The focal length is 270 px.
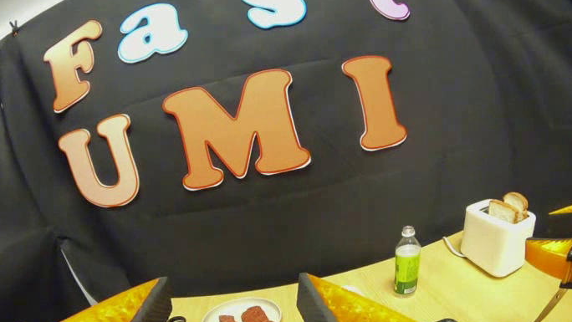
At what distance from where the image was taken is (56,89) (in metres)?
0.651

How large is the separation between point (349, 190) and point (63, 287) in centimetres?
111.9

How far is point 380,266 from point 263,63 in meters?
0.729

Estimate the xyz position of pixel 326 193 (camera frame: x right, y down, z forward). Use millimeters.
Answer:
(115, 102, 737)

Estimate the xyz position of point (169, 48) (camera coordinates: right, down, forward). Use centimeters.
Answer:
(-32.0, -37.6, 65.9)

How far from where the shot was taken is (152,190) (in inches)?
28.61

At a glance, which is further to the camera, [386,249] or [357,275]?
[386,249]

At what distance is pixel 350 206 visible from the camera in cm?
74.1

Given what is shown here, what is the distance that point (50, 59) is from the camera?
0.627 m

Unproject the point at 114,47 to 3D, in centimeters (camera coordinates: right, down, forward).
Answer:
(-51.8, -42.2, 64.5)

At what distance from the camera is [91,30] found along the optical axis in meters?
0.628

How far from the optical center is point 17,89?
23.92 inches

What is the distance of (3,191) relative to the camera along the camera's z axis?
1.738 feet

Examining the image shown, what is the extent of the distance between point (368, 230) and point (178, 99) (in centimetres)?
69.3

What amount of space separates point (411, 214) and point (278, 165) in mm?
446

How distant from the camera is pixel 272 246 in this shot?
0.758 m

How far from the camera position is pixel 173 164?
2.345ft

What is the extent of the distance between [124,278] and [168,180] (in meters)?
0.599

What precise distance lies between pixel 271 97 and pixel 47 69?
0.835 metres
